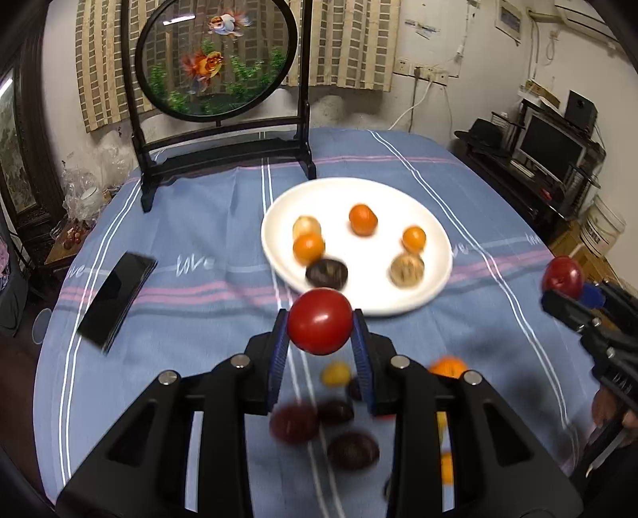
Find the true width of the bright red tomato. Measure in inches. 1.2 inches
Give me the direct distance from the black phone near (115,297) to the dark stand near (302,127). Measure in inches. 17.6 inches
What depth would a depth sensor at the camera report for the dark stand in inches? 17.7 inches
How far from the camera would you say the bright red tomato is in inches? 4.1 inches
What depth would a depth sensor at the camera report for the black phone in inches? 9.4 inches
